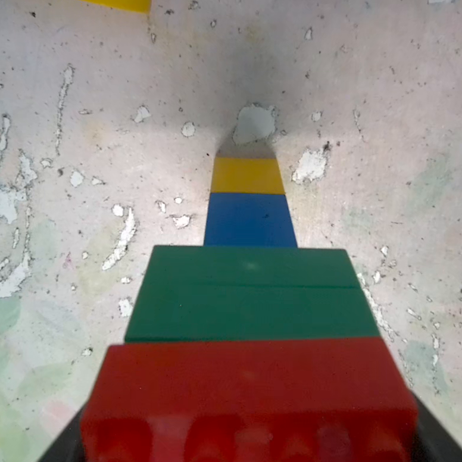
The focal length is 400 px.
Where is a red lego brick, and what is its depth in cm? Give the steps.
Location: (261, 430)
Edges: (81, 430), (413, 430)
Size in pixels = 413 - 81 = 332 px
Physical size: about 5.5 cm
Depth = focal length * physical size / size in pixels = 400 * 5.5 / 332 = 6.6 cm
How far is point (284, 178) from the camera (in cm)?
21.0
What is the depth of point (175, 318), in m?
0.08
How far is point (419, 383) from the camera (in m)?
0.26
